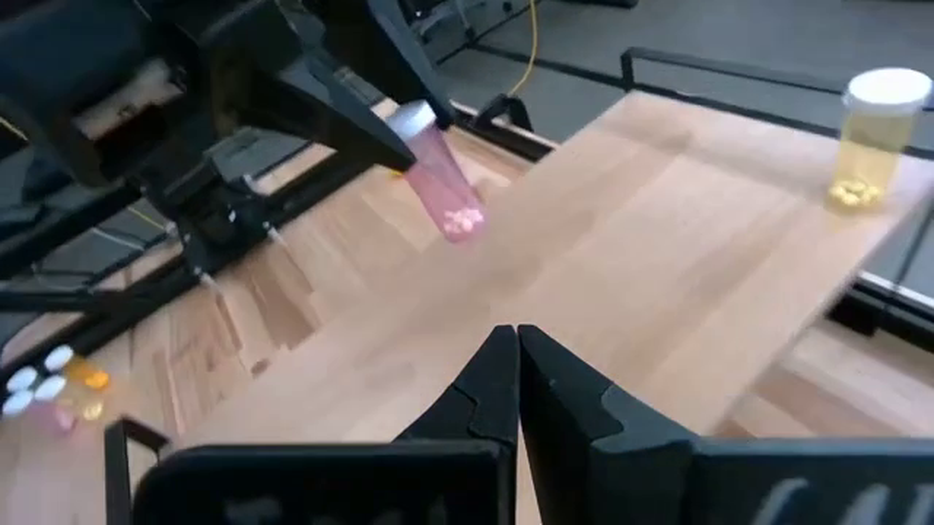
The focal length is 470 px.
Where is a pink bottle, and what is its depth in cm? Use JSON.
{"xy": [435, 180], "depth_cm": 21.0}
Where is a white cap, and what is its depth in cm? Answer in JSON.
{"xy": [890, 89], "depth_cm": 20.0}
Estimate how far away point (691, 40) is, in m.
2.41
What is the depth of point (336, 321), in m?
0.29
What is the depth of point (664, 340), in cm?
21.8
